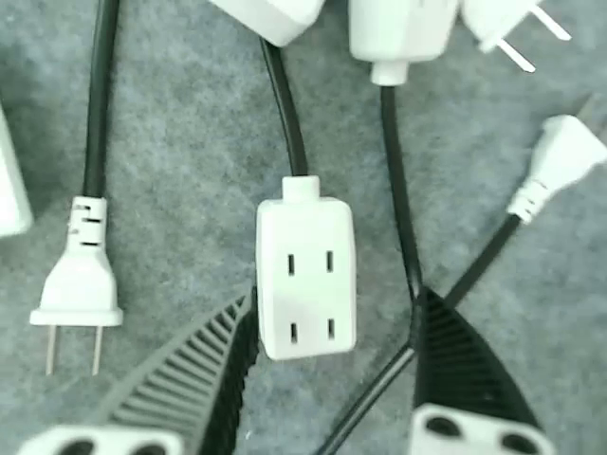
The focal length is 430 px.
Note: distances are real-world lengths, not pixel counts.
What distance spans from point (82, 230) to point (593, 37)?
0.641ft

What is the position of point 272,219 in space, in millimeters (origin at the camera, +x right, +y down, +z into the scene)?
(-9, -3, 128)

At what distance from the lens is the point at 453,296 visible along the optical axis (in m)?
0.16

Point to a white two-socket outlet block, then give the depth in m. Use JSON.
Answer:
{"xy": [305, 280], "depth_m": 0.133}

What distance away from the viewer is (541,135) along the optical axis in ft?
0.54

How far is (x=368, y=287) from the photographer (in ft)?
0.52

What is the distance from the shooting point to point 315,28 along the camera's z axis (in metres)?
0.14

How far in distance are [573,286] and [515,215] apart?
46 mm

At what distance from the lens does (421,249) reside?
16.1cm

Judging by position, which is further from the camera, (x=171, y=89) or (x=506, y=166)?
(x=506, y=166)

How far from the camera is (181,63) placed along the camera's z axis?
0.437 ft

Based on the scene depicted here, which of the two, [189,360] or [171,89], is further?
[171,89]

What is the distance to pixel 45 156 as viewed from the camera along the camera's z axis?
129 millimetres

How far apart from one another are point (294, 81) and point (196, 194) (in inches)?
1.95

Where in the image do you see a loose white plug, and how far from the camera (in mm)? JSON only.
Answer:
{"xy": [81, 289], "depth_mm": 127}

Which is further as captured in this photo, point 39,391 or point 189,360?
point 39,391

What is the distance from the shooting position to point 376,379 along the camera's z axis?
0.538 feet

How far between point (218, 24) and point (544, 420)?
20.2 cm

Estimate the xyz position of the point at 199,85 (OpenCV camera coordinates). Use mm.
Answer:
(-32, -45, 135)
